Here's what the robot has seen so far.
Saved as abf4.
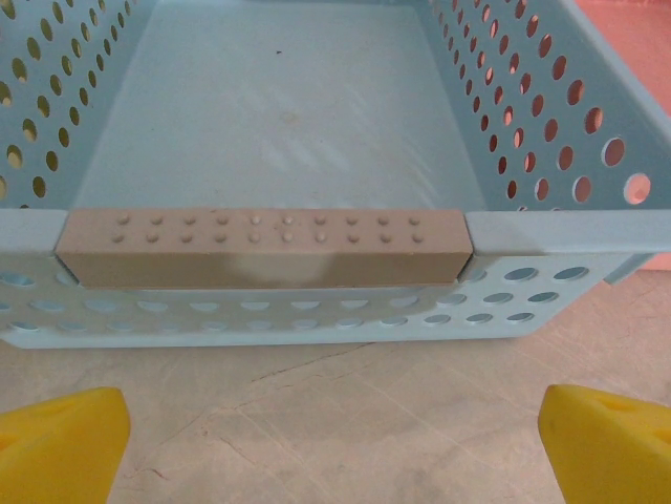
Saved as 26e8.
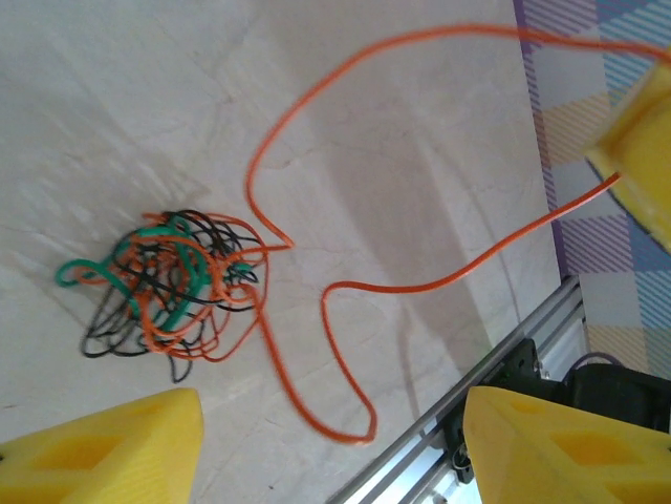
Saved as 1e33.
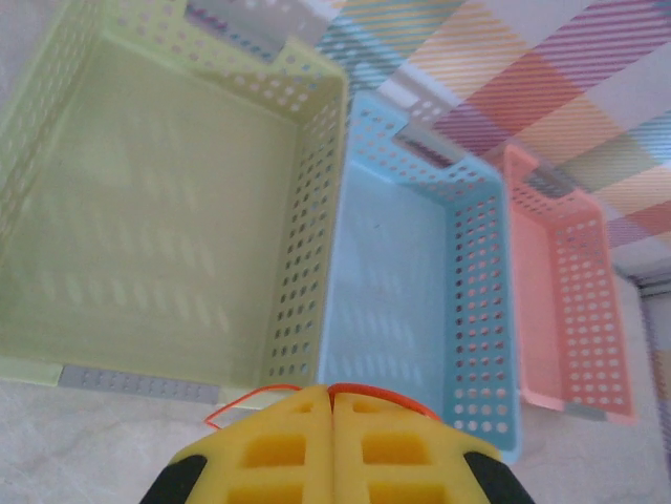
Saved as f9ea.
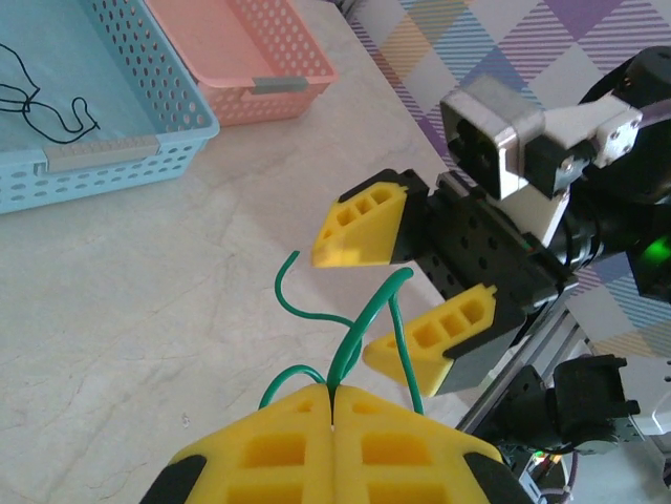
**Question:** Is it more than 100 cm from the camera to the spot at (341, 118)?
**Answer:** No.

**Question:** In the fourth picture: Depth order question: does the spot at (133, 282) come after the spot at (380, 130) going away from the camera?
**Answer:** No.

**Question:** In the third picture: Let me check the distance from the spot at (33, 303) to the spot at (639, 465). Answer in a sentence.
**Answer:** Measured in 3D, the distance from the spot at (33, 303) to the spot at (639, 465) is 76.5 cm.

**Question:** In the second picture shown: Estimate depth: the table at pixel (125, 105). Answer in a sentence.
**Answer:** The table at pixel (125, 105) sits 21.3 cm from the camera.

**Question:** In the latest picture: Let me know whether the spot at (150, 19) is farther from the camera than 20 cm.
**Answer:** Yes.

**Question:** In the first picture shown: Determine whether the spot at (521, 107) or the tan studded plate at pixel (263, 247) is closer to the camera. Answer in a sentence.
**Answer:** When the spot at (521, 107) and the tan studded plate at pixel (263, 247) are compared by distance to the camera, the closer is the tan studded plate at pixel (263, 247).

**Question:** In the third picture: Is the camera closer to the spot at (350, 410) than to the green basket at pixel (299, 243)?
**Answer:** Yes.

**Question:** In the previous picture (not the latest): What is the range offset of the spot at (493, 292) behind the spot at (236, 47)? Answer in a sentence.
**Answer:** Depth-wise, the spot at (493, 292) exceeds the spot at (236, 47) by 6.8 cm.

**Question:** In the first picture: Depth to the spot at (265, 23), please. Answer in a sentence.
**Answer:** The distance from the camera to the spot at (265, 23) is 28.7 cm.

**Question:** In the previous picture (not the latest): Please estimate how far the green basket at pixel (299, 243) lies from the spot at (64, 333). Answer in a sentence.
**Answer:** Measured in 3D, the distance from the green basket at pixel (299, 243) to the spot at (64, 333) is 18.0 cm.

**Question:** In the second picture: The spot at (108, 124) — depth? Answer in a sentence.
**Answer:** Relative to the camera, the spot at (108, 124) sits at a depth of 20.7 cm.

